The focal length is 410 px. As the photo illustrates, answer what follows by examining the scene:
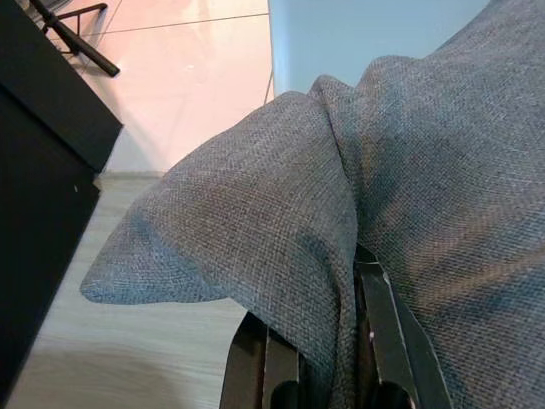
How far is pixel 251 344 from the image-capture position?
6.9 cm

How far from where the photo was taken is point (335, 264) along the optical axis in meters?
0.076

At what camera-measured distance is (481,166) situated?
0.096m

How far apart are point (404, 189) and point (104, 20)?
1.312 metres

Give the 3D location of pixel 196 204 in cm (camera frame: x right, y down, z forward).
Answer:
(-1.5, 0.0, 8.4)

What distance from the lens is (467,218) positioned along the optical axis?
0.299ft

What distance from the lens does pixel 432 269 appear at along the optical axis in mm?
91

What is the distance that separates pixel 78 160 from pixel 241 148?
0.827 metres

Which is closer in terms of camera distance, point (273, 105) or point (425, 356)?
point (425, 356)

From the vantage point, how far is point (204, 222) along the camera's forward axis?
8.0 centimetres

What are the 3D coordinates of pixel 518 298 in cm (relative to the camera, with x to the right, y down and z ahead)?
(4.7, 1.8, 7.4)

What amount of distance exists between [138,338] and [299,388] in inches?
27.29

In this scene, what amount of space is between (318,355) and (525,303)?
0.133ft

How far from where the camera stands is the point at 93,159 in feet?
2.832

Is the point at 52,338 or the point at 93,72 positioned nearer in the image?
the point at 52,338

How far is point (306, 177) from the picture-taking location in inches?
3.53

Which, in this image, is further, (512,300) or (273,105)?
(273,105)
